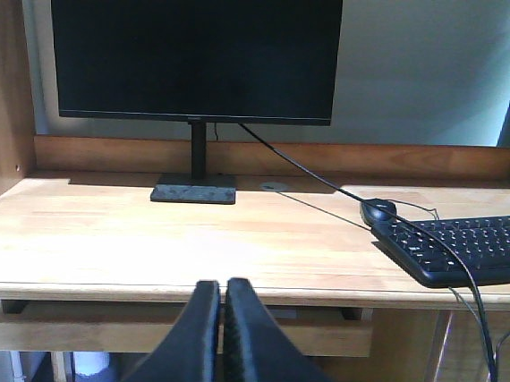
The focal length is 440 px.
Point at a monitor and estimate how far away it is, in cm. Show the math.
Location: (198, 58)
Edge pixels: (58, 101), (333, 101)
Apparent span = 333 - 58 = 275 px
Real span ~ 52.7 cm
Distance from the camera = focal length * real span / apparent span = 440 * 52.7 / 275 = 84.3 cm
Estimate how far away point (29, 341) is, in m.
0.601
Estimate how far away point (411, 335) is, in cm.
69.2
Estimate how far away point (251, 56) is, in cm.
83.1
